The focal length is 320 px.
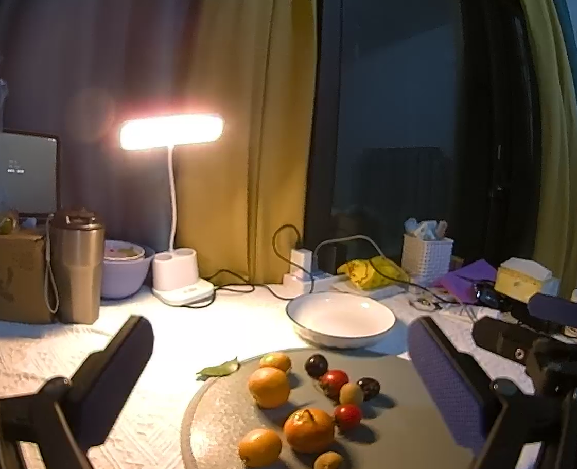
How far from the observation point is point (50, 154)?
0.457 metres

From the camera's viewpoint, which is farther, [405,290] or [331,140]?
[331,140]

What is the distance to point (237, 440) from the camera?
0.237 meters

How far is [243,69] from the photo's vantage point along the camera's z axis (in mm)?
516

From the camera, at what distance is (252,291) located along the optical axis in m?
0.640

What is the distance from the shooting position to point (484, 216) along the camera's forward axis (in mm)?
1084

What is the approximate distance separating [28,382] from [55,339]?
0.340 feet

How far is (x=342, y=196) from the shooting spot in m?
0.793

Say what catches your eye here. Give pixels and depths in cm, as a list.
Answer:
- lit desk lamp (172, 142): 43.3 cm
- empty white bowl (341, 319): 51.5 cm
- steel tumbler (77, 265): 36.0 cm

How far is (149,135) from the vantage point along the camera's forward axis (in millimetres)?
395

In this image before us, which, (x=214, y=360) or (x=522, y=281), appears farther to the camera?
(x=522, y=281)

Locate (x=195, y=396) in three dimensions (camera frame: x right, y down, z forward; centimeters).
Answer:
(-9.7, 17.2, 29.1)

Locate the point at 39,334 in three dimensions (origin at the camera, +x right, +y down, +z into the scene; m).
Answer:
(-0.342, 0.140, 0.319)

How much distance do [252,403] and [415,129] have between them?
89.4 cm

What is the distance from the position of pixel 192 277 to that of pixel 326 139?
44.2 centimetres

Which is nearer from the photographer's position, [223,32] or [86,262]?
[86,262]

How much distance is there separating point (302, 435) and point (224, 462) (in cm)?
7.0

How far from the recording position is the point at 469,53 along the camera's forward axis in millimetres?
1043
